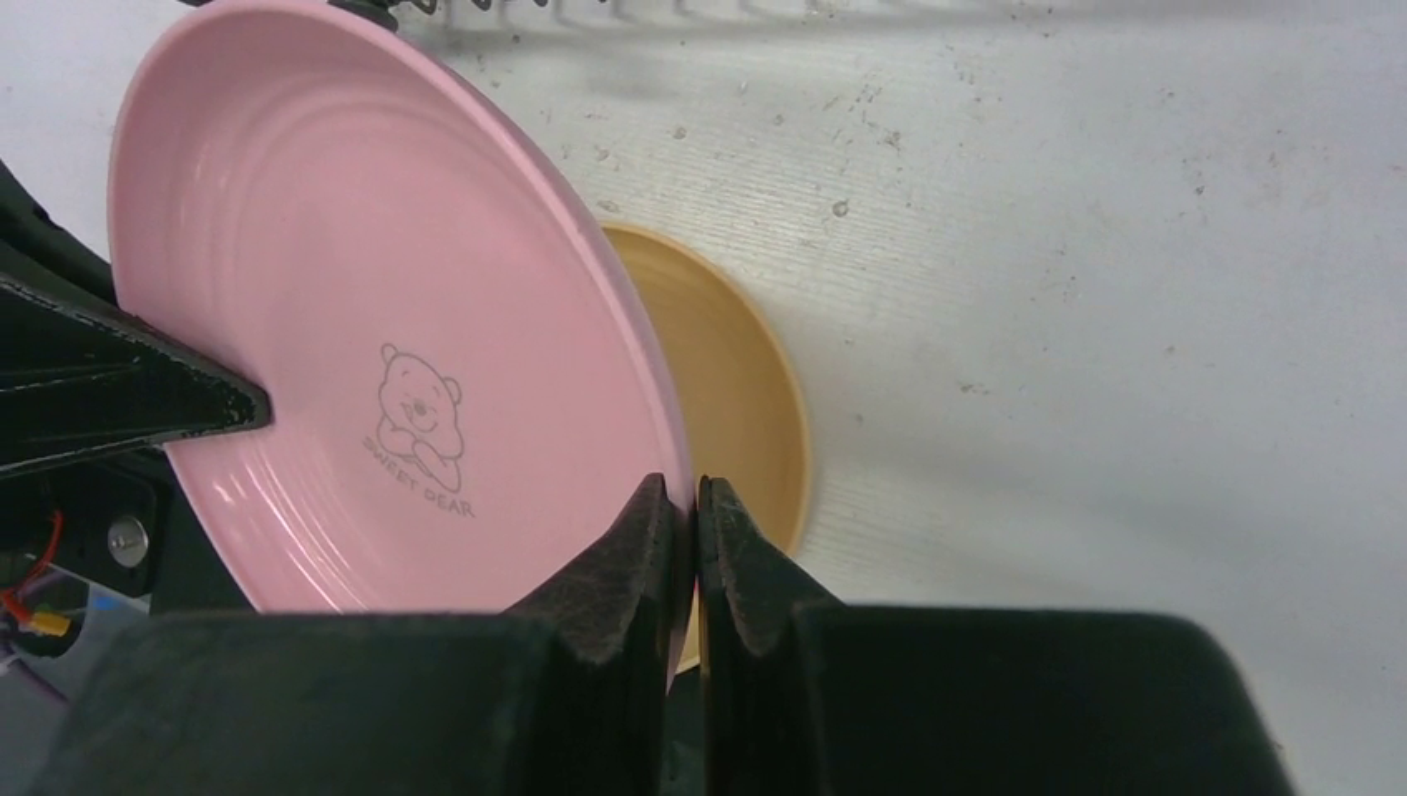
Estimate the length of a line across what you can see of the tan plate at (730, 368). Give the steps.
Actual span ≈ 13.2 cm
Edge pixels: (678, 244), (793, 553)
Span in pixels = √((793 - 678)² + (553 - 244)²) = 330 px
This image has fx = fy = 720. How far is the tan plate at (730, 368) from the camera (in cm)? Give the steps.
Distance from the camera = focal length · actual span / span in pixels = 720 · 13.2 / 330 = 28.8 cm
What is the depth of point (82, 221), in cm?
41.4
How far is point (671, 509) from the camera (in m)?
0.121
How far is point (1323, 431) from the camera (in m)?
0.255
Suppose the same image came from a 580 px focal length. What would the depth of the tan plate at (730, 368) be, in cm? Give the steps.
Distance from the camera = focal length · actual span / span in pixels = 580 · 13.2 / 330 = 23.2 cm
